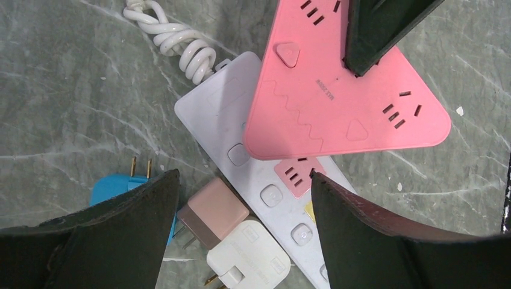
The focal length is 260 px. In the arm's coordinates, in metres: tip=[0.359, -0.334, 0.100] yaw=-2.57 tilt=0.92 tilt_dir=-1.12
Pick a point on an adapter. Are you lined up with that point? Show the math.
Adapter: at (213, 212)
Going straight down, the gripper lands at: (236, 170)
Offset right in the image ≈ -0.017 m
Offset up in the image ≈ -0.033 m
Image right, in the arm's axes = (cos(yaw), sin(yaw)) = (cos(-2.57), sin(-2.57)) = (-0.841, -0.541)
Image up, in the arm's axes = (-sin(yaw), cos(yaw)) = (0.541, -0.841)
Move = offset right × image right + offset up × image up = -0.017 × (-0.841, -0.541) + (-0.033) × (0.541, -0.841) = (-0.004, 0.037) m
Target = tip + move = (0.359, -0.334) + (-0.004, 0.037) = (0.355, -0.297) m
Length of the move = √((-0.004)² + 0.037²) = 0.037 m
Lined up (within 0.02 m)? 0.037 ≥ 0.02, so no
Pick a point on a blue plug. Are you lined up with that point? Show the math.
Blue plug: at (114, 185)
Going straight down, the gripper lands at: (236, 170)
Offset right in the image ≈ -0.094 m
Offset up in the image ≈ -0.012 m
Image right, in the arm's axes = (cos(yaw), sin(yaw)) = (cos(-2.57), sin(-2.57)) = (-0.841, -0.541)
Image up, in the arm's axes = (-sin(yaw), cos(yaw)) = (0.541, -0.841)
Move = offset right × image right + offset up × image up = -0.094 × (-0.841, -0.541) + (-0.012) × (0.541, -0.841) = (0.073, 0.061) m
Target = tip + move = (0.359, -0.334) + (0.073, 0.061) = (0.432, -0.273) m
Length of the move = √(0.073² + 0.061²) = 0.095 m
Lined up (within 0.02 m)? 0.095 ≥ 0.02, so no
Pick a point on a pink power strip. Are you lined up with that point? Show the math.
Pink power strip: at (325, 112)
Going straight down, the gripper lands at: (236, 170)
Offset right in the image ≈ 0.052 m
Offset up in the image ≈ 0.039 m
Image right, in the arm's axes = (cos(yaw), sin(yaw)) = (cos(-2.57), sin(-2.57)) = (-0.841, -0.541)
Image up, in the arm's axes = (-sin(yaw), cos(yaw)) = (0.541, -0.841)
Move = offset right × image right + offset up × image up = 0.052 × (-0.841, -0.541) + 0.039 × (0.541, -0.841) = (-0.023, -0.061) m
Target = tip + move = (0.359, -0.334) + (-0.023, -0.061) = (0.336, -0.395) m
Length of the move = √((-0.023)² + (-0.061)²) = 0.065 m
Lined up (within 0.02 m)? 0.065 ≥ 0.02, so no
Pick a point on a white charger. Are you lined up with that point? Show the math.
White charger: at (249, 261)
Going straight down, the gripper lands at: (236, 170)
Offset right in the image ≈ 0.013 m
Offset up in the image ≈ -0.078 m
Image right, in the arm's axes = (cos(yaw), sin(yaw)) = (cos(-2.57), sin(-2.57)) = (-0.841, -0.541)
Image up, in the arm's axes = (-sin(yaw), cos(yaw)) = (0.541, -0.841)
Move = offset right × image right + offset up × image up = 0.013 × (-0.841, -0.541) + (-0.078) × (0.541, -0.841) = (-0.053, 0.059) m
Target = tip + move = (0.359, -0.334) + (-0.053, 0.059) = (0.306, -0.275) m
Length of the move = √((-0.053)² + 0.059²) = 0.079 m
Lined up (within 0.02 m)? 0.079 ≥ 0.02, so no
